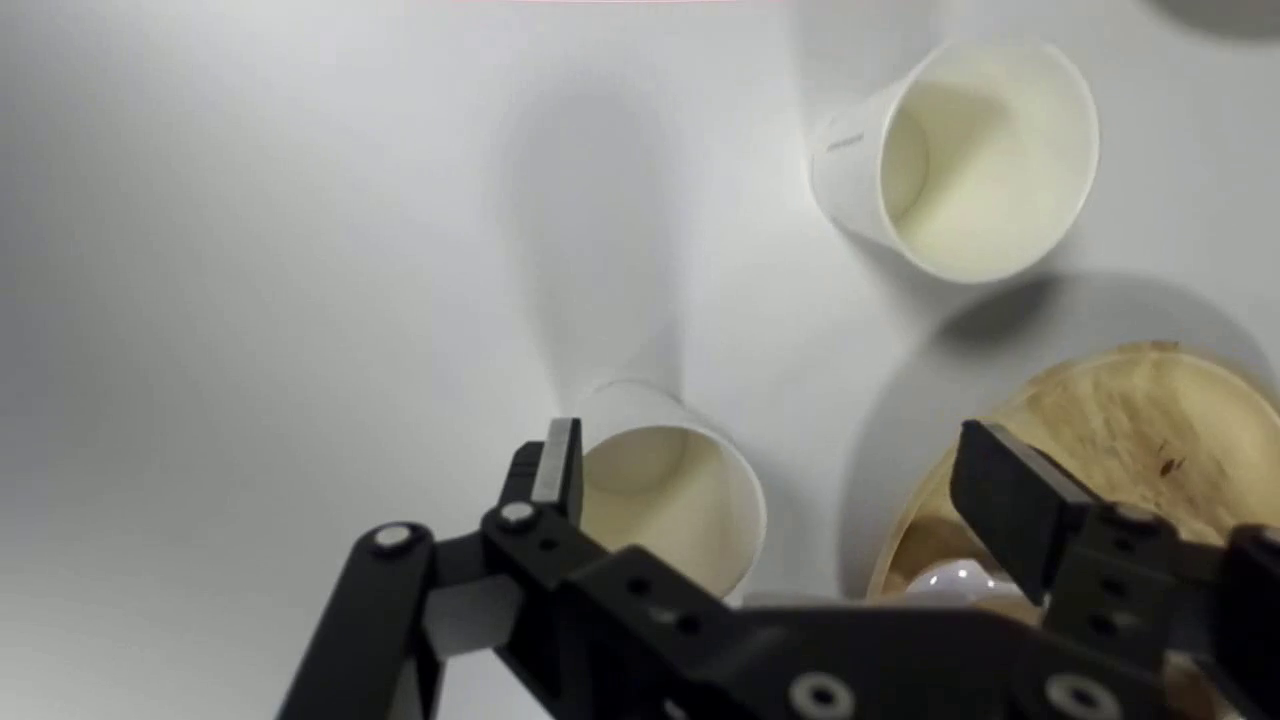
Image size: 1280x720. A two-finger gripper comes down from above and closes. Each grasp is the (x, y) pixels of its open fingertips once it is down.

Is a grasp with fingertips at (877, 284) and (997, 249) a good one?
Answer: No

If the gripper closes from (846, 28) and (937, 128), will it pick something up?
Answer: Yes

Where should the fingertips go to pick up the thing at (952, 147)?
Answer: [[852, 249], [982, 26]]

